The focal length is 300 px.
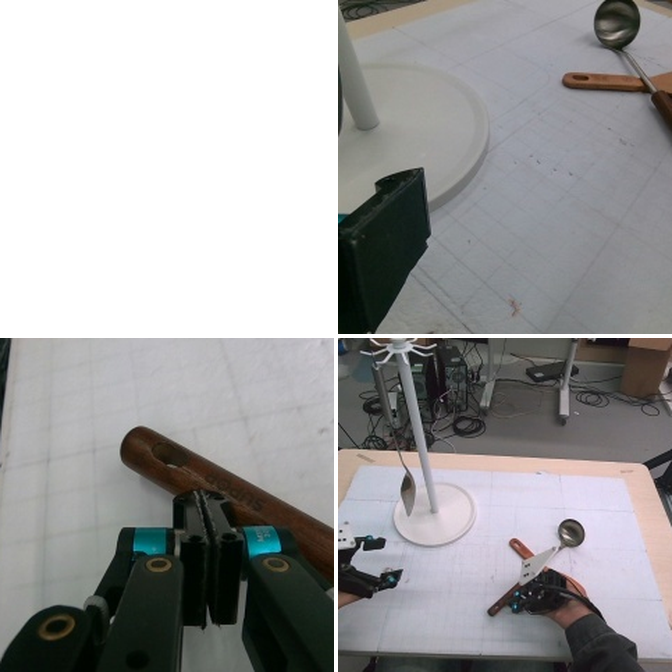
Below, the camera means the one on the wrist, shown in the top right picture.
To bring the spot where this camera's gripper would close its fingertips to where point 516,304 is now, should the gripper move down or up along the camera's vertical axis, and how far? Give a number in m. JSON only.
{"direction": "down", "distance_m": 0.078}

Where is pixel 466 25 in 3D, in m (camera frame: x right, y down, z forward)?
(-0.054, -0.204, 0.441)

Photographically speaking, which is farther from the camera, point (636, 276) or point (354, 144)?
point (354, 144)

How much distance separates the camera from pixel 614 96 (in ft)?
1.119

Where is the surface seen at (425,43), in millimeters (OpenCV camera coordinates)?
(-102, -159, 398)

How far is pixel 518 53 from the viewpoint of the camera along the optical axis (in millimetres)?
395

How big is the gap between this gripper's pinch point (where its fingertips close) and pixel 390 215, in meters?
0.061

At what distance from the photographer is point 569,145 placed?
0.929 ft

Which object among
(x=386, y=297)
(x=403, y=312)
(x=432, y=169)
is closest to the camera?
(x=386, y=297)

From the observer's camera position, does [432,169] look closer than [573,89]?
Yes

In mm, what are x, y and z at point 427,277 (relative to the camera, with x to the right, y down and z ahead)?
(-48, 70, 196)

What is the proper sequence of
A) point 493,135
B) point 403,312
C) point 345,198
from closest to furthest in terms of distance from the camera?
point 403,312 → point 345,198 → point 493,135

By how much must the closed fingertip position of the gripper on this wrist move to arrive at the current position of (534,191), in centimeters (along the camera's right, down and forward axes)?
(0.5, 1.3, 13.3)

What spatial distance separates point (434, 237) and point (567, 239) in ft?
0.308

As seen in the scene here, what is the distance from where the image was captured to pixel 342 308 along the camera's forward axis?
0.208ft

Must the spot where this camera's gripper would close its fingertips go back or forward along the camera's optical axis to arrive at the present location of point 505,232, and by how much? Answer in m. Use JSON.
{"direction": "forward", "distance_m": 0.107}

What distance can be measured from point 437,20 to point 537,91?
21.2 cm

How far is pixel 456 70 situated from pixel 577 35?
0.670 feet

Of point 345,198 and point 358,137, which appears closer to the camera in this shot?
point 345,198

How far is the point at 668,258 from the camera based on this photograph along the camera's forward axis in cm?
20.9

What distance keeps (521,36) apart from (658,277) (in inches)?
14.05

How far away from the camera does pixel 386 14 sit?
45.3cm

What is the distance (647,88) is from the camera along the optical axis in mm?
350

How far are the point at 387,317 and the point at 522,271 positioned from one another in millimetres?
84

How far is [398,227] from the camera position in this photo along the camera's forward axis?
7.7 centimetres

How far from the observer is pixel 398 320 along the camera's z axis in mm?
180

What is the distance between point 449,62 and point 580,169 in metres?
0.215
